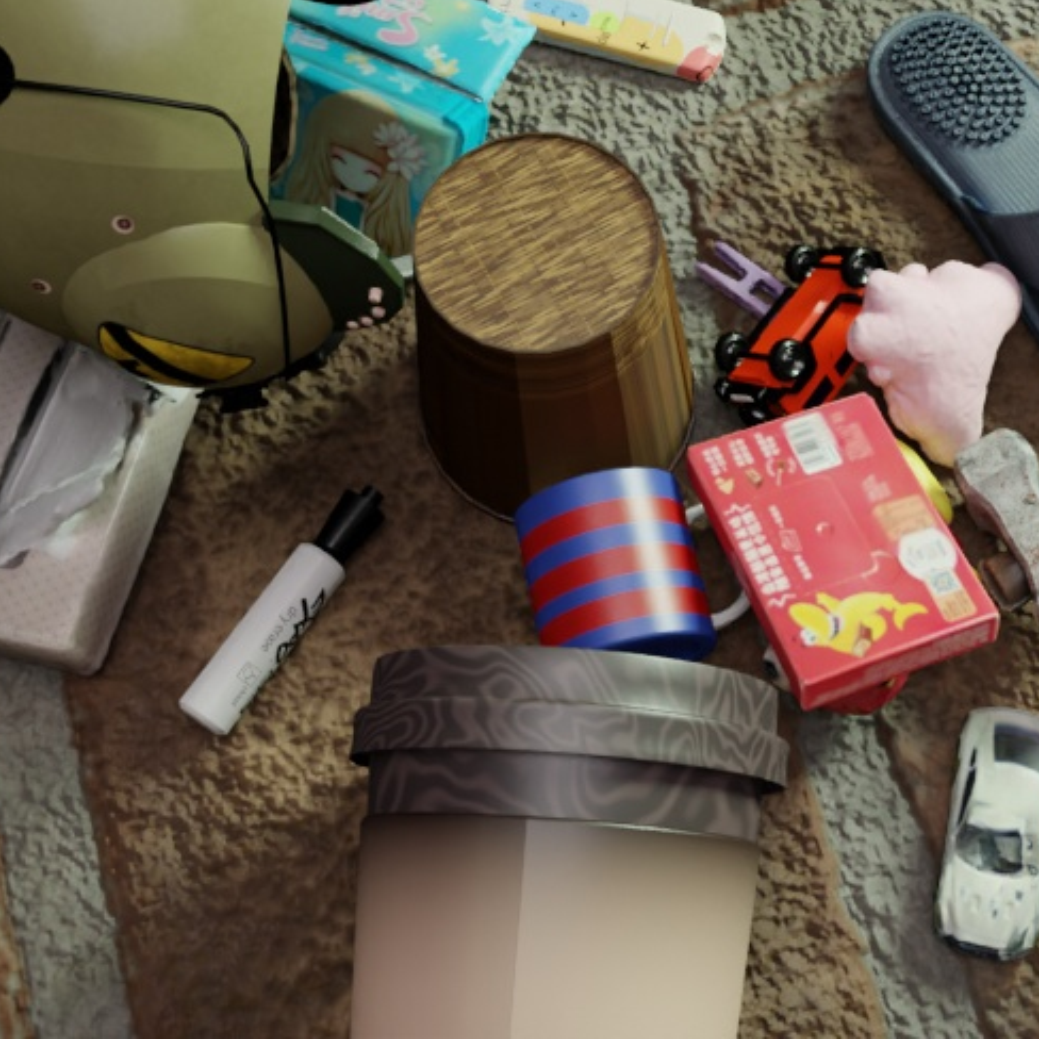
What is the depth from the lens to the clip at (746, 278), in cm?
95.6
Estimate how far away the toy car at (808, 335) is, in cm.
92.1
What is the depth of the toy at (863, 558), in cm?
87.3
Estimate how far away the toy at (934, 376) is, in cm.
90.1
